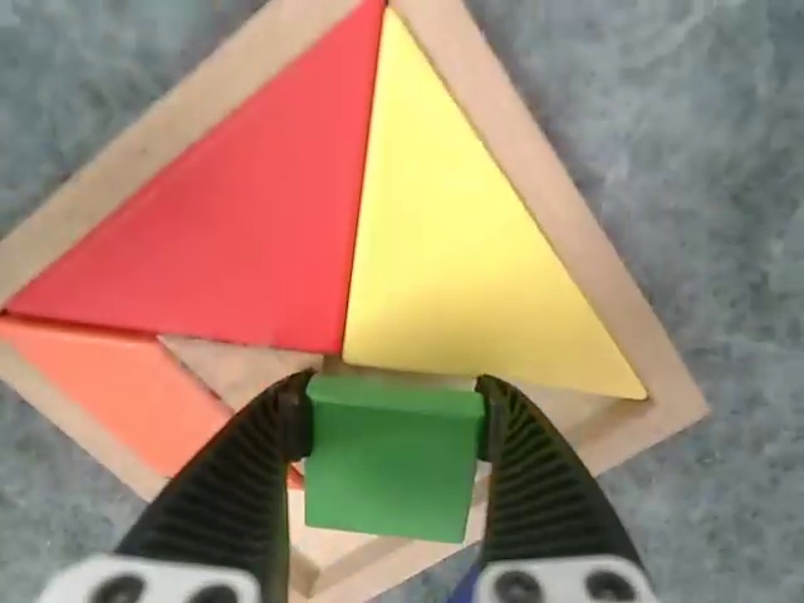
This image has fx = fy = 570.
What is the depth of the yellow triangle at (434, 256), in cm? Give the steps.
Real size: about 4.0 cm
Edges: (348, 313), (519, 201)
Apparent size = sqrt((519 - 348)^2 + (313 - 201)^2) = 204 px
Depth = focal length * real size / apparent size = 570 * 4.0 / 204 = 11.2 cm
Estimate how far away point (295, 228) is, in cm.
10.7
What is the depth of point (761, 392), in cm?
13.6
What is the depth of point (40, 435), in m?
0.14
